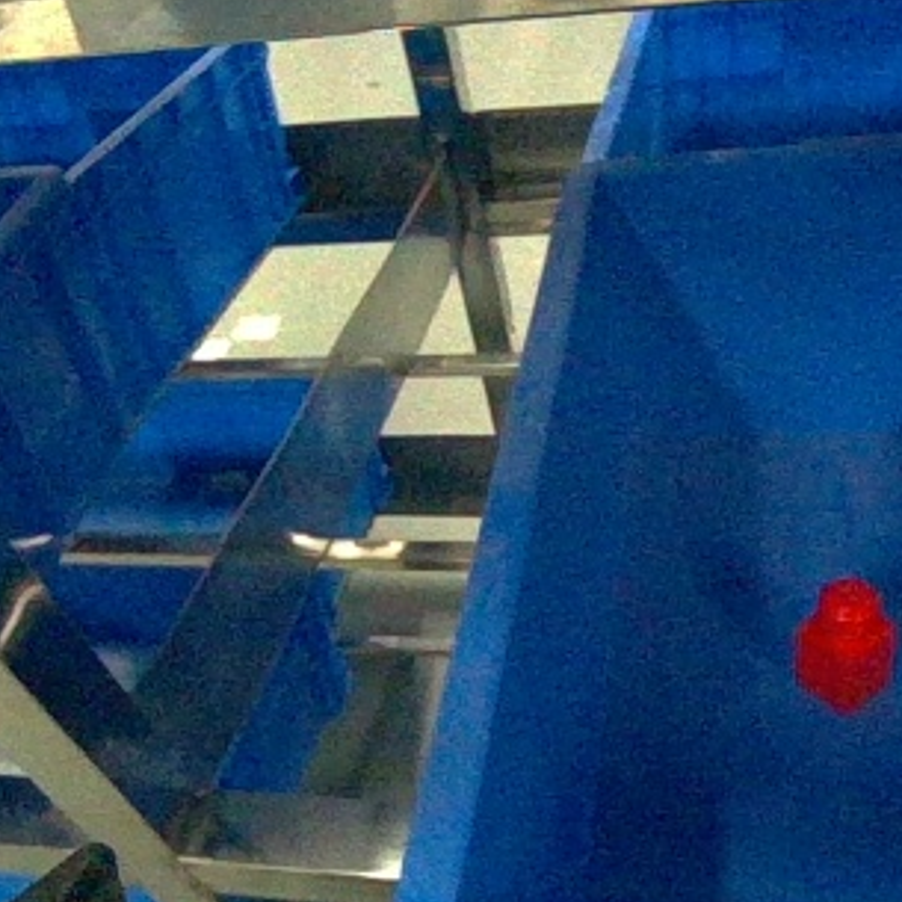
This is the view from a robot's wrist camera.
Prompt: Planning a pinch grasp: is the small red block at <844, 643> narrower than the 0.02m finger gap?
Response: nope

Prompt: What's the depth to the small red block at <844, 643>?
Response: 0.514m

